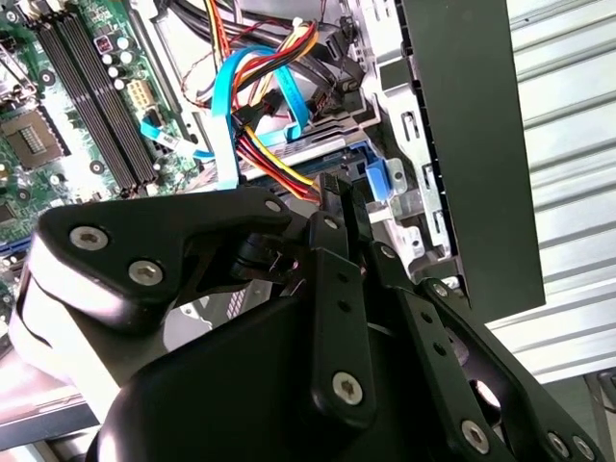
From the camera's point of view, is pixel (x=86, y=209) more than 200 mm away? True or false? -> False.
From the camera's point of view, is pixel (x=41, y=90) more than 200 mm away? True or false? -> True.
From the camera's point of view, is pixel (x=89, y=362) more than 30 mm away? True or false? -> True.
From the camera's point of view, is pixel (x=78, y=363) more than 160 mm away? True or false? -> False.
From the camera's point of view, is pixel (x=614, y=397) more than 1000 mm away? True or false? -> False.
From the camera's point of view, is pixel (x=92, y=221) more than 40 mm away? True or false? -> True.
